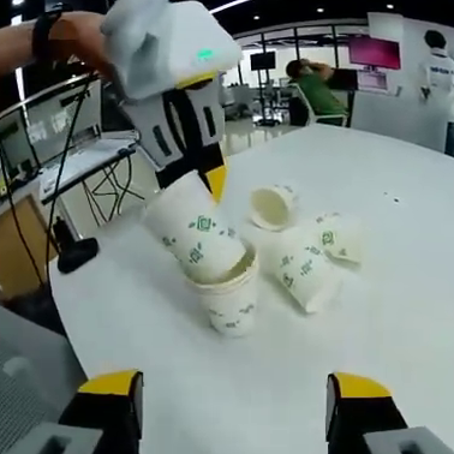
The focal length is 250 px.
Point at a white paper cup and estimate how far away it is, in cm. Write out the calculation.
Pixel: (273, 203)
Edges: (251, 207), (296, 207)
Size in pixels = 296 - 251 = 45 px
Actual size ≈ 7.5 cm
Depth = focal length * actual size / size in pixels = 250 * 7.5 / 45 = 41.7 cm
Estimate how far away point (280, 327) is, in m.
0.276
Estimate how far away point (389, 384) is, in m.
0.193
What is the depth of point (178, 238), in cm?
20.5
